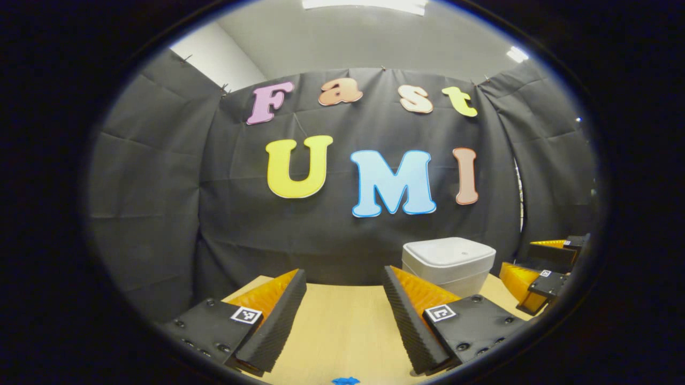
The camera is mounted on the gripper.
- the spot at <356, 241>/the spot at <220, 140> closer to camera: the spot at <356, 241>
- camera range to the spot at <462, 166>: 724 mm
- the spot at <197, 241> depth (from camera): 820 mm
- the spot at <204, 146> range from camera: 891 mm
